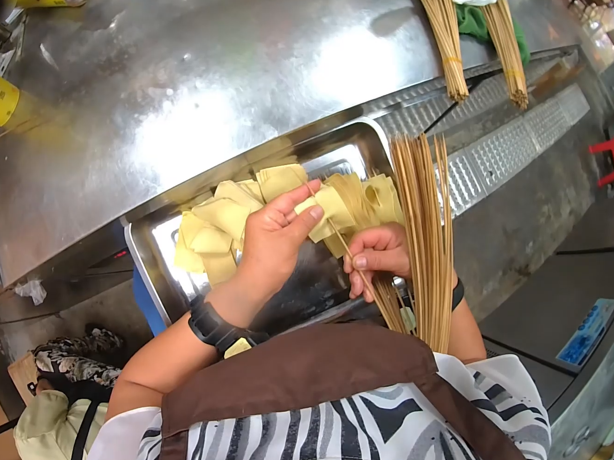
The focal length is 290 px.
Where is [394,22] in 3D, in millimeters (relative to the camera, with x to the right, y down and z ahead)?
(142, -298, 324)

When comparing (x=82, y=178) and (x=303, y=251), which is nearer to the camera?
(x=82, y=178)

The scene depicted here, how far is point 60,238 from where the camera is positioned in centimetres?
28.3

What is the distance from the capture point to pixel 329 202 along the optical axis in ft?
1.010

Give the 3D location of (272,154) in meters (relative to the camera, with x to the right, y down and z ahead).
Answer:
(-0.047, -0.106, 0.392)

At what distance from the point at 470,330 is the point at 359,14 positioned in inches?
18.40

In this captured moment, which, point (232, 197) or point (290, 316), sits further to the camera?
point (290, 316)

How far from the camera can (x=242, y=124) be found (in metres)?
0.300

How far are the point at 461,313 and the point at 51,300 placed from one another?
149.1 centimetres

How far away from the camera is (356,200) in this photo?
367mm

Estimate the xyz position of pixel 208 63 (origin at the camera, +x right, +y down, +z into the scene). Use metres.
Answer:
(-0.119, -0.214, 0.304)

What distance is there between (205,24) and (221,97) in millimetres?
140

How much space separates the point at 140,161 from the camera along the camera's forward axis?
0.967ft

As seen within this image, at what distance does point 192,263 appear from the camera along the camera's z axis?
389mm

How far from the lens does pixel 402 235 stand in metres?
0.315

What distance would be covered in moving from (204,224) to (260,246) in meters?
0.146

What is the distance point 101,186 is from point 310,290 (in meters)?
0.334

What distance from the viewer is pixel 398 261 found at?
0.306 metres

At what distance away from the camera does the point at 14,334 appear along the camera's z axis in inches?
39.22

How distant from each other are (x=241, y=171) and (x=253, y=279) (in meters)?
0.179

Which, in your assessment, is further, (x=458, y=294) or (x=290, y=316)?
(x=290, y=316)
